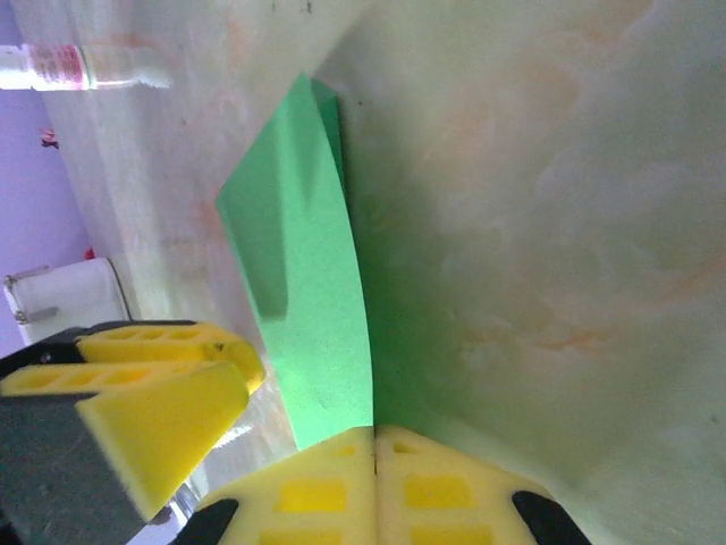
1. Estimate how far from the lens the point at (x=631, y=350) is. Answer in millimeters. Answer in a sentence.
Measured from the camera, the point at (x=631, y=350) is 68 millimeters away.
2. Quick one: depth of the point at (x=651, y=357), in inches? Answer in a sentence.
The range from the camera to the point at (x=651, y=357) is 2.6 inches.
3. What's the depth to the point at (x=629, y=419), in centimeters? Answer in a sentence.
Relative to the camera, the point at (x=629, y=419) sits at a depth of 7.1 centimeters.
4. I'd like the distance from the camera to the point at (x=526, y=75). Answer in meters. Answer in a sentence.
The distance between the lens and the point at (x=526, y=75) is 0.069 meters.
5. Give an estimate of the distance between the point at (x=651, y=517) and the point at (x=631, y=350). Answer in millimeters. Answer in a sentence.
distance from the point at (x=651, y=517) to the point at (x=631, y=350) is roughly 30 millimeters
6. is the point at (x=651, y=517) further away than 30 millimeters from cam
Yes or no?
Yes
